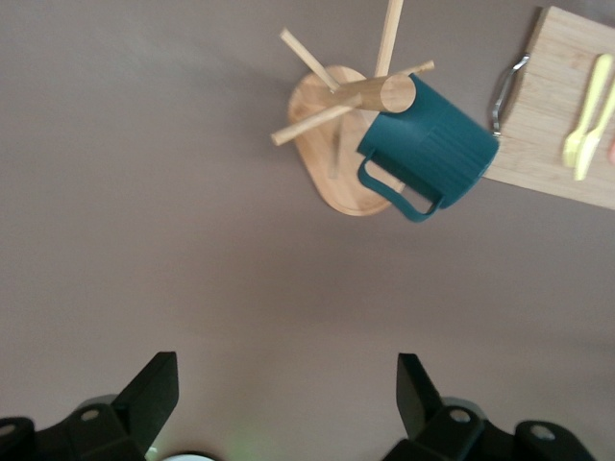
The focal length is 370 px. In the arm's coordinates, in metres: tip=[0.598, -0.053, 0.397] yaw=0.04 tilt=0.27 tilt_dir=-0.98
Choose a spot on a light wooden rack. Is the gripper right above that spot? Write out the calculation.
Light wooden rack: at (341, 192)
Where the gripper would land: (262, 192)
Error right in the image ≈ 0.116 m
Error up in the image ≈ -0.004 m
Image right, in the arm's axes = (cos(yaw), sin(yaw)) = (cos(0.04), sin(0.04)) = (0.999, 0.040)
Image up, in the arm's axes = (-sin(yaw), cos(yaw)) = (-0.040, 0.999)
Move = error right · image right + error up · image up = 0.116 · (0.999, 0.040) + (-0.004) · (-0.040, 0.999) = (0.116, 0.001) m
Goal = tip + move = (0.598, -0.053) + (0.116, 0.001) = (0.714, -0.052) m
Length of the move = √(0.116² + 0.001²) = 0.116 m
Lined up (within 0.02 m)? 0.116 ≥ 0.02, so no
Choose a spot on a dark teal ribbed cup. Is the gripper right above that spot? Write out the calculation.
Dark teal ribbed cup: at (436, 149)
Where the gripper would land: (262, 192)
Error right in the image ≈ 0.134 m
Error up in the image ≈ 0.081 m
Image right, in the arm's axes = (cos(yaw), sin(yaw)) = (cos(0.04), sin(0.04)) = (0.999, 0.040)
Image up, in the arm's axes = (-sin(yaw), cos(yaw)) = (-0.040, 0.999)
Move = error right · image right + error up · image up = 0.134 · (0.999, 0.040) + 0.081 · (-0.040, 0.999) = (0.131, 0.086) m
Goal = tip + move = (0.598, -0.053) + (0.131, 0.086) = (0.729, 0.033) m
Length of the move = √(0.131² + 0.086²) = 0.157 m
Lined up (within 0.02 m)? 0.157 ≥ 0.02, so no
